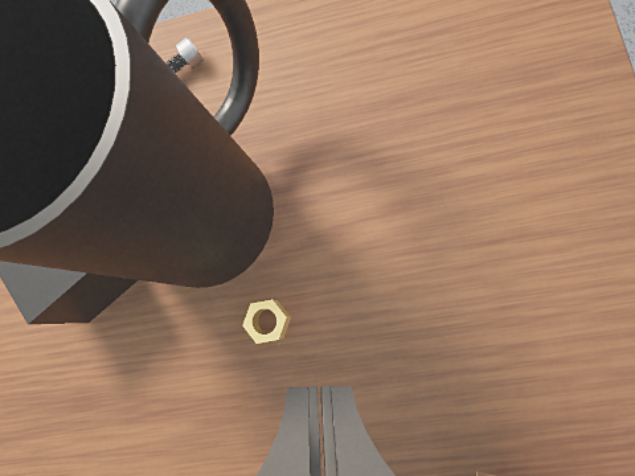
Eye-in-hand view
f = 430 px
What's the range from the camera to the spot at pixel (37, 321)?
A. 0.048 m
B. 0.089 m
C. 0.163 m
C.
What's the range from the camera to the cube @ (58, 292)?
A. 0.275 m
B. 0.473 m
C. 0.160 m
C.
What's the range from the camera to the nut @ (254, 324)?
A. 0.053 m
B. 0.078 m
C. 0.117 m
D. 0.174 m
D.
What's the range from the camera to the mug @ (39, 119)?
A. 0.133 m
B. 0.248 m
A.
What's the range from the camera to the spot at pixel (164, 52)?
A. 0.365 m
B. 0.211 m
B.
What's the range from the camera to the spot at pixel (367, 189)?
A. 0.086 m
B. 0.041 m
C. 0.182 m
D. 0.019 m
C.
